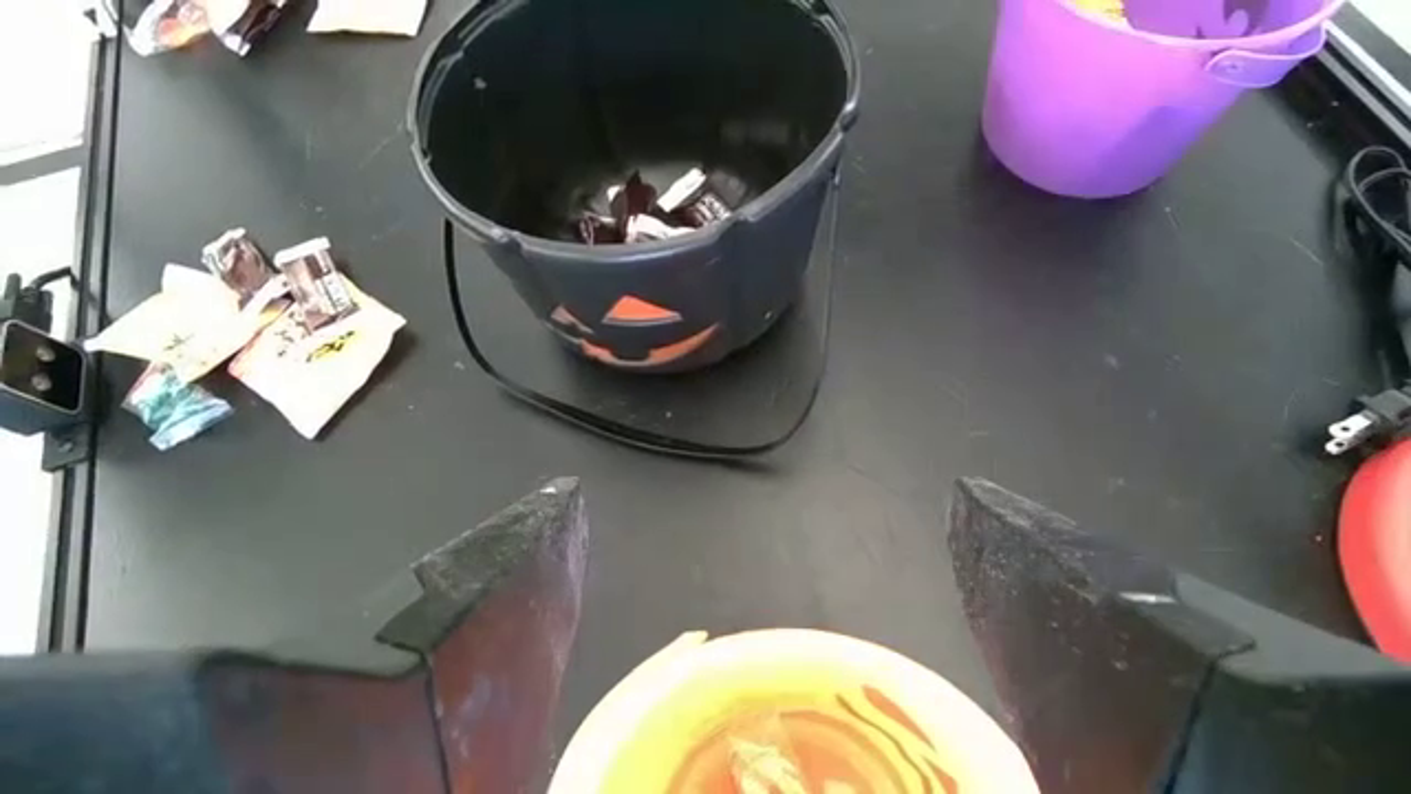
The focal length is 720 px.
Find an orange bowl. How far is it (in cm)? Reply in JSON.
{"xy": [770, 717], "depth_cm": 29.0}
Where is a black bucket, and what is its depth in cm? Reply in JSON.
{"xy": [636, 179], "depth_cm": 40.1}
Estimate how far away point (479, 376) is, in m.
0.383
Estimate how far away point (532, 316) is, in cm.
39.6
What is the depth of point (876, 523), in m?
0.334
